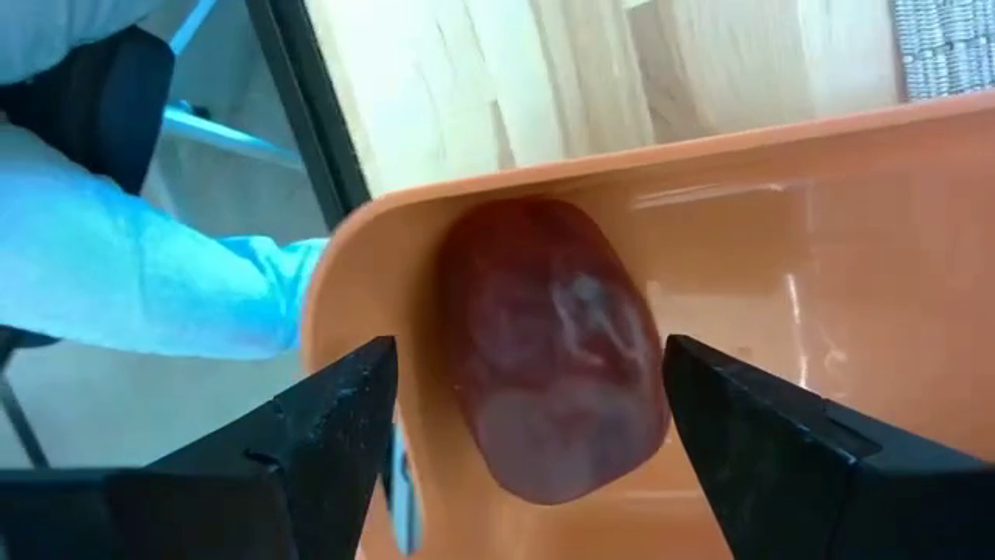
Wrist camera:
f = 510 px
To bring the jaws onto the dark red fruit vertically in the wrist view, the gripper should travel 0.5 centimeters down.
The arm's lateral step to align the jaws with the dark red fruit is 0.5 centimeters to the right.
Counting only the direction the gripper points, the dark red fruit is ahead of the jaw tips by 0.8 centimeters.
